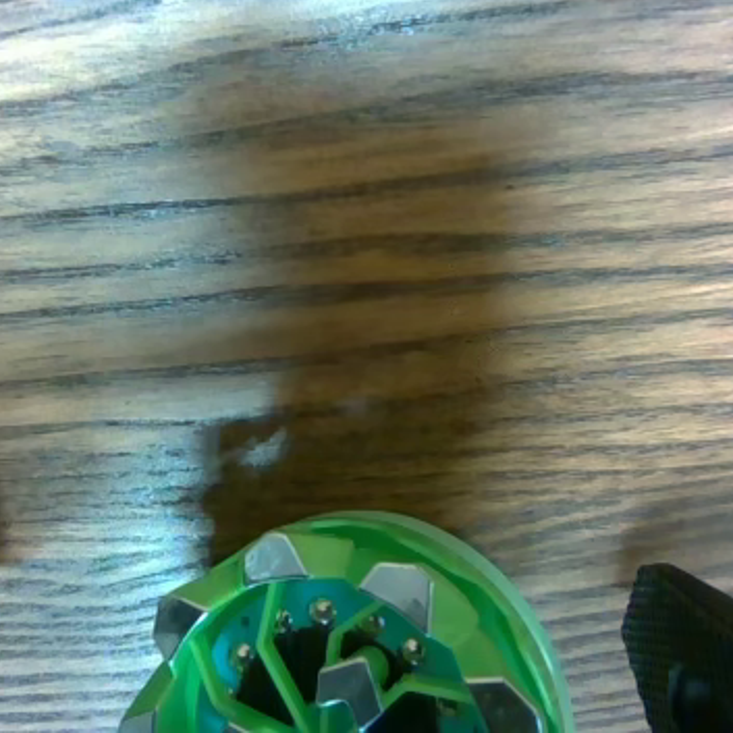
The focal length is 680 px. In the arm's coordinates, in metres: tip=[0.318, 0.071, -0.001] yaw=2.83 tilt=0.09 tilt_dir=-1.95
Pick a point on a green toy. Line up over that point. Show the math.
Green toy: pixel (356, 628)
Spot straight below the gripper: (296, 603)
Gap right in the picture ~ 0.007 m
Gap up in the picture ~ 0.011 m, after correcting for the viewing angle (in raw pixels, the point is below the landing spot)
Picture right, in the arm's axes = (cos(yaw), sin(yaw)) = (cos(2.83), sin(2.83)) = (-0.952, 0.307)
Picture up, in the arm's axes = (-sin(yaw), cos(yaw)) = (-0.307, -0.952)
Move = gap right * picture right + gap up * picture up = 0.007 * (-0.952, 0.307) + 0.011 * (-0.307, -0.952) = (-0.010, -0.008) m
New position = tip + move = (0.318, 0.071) + (-0.010, -0.008) = (0.308, 0.063) m
Length of the move = sqrt((-0.010)**2 + (-0.008)**2) = 0.013 m
Already lined up (within 0.02 m)? 0.013 < 0.02, so yes
